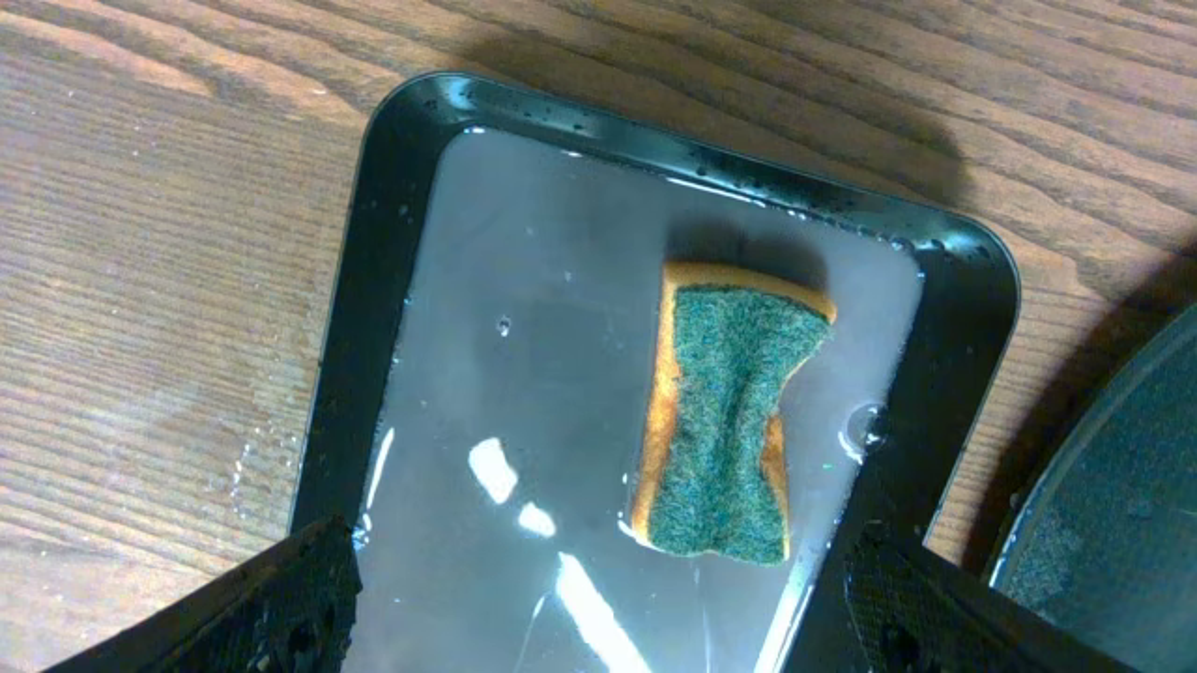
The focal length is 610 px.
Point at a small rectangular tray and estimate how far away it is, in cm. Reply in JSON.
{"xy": [530, 199], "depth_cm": 20.6}
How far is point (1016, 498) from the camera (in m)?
0.214
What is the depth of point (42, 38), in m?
0.204
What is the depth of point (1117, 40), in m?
0.191
